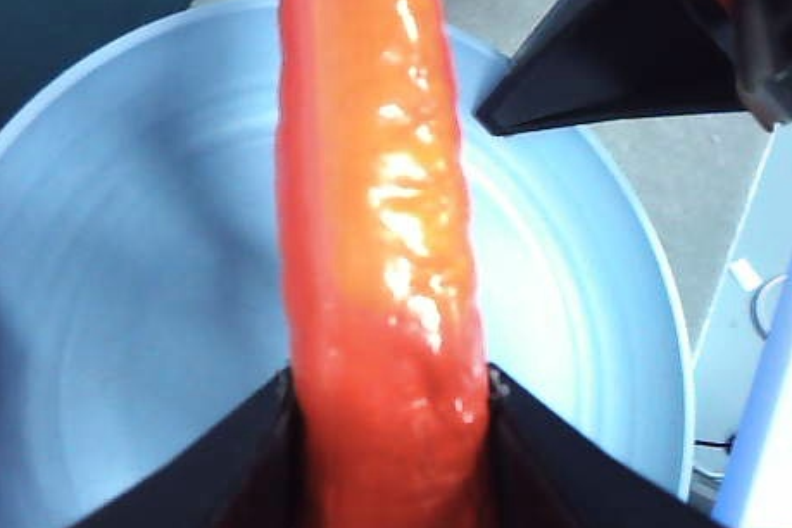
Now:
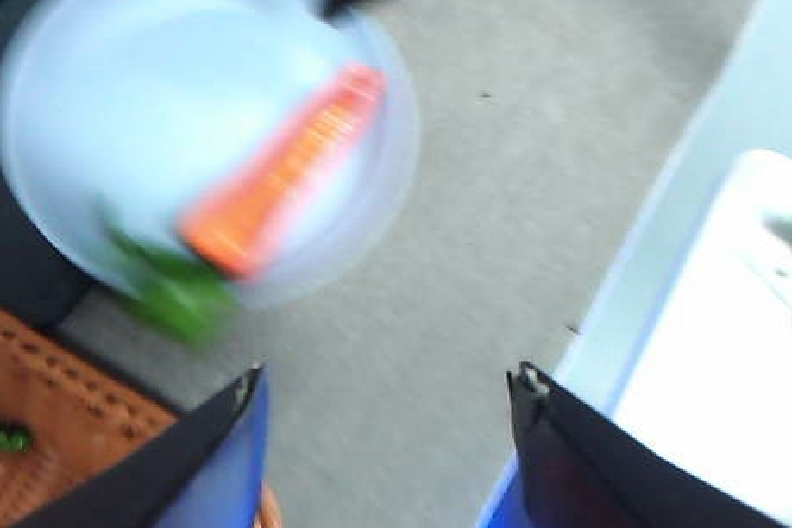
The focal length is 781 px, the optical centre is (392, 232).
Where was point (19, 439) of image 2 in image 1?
out of view
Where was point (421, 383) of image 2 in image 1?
out of view
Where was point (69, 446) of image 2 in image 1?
out of view
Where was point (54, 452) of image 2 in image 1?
out of view
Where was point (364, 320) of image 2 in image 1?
hidden
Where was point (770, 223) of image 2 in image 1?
out of view
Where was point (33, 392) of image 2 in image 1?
out of view
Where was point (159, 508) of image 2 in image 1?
on the gripper
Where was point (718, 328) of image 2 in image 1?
out of view
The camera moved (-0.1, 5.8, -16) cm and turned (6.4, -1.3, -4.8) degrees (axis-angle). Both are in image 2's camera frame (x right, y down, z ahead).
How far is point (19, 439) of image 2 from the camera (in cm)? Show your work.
Same point in image 1: out of view, so can't triangulate
Depth ≈ 36.8 cm
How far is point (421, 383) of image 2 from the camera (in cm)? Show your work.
Same point in image 1: out of view, so can't triangulate
Depth ≈ 43.3 cm
